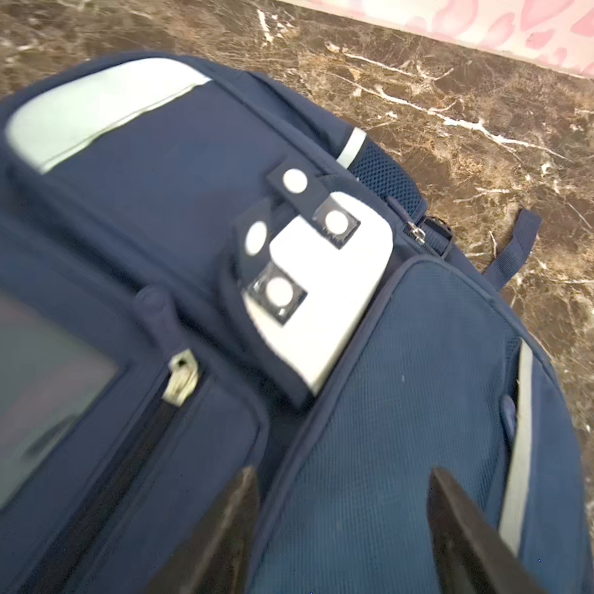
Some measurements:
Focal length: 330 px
Q1. How much should the end effector move right or left, up or down, and forward or back to get to the backpack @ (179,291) in metres?
A1. left by 0.074, up by 0.022 and forward by 0.073

Q2. Estimate the straight-line distance from the gripper tips to the blue strap @ (503,269). I need it in metres. Just the number.
A2. 0.297

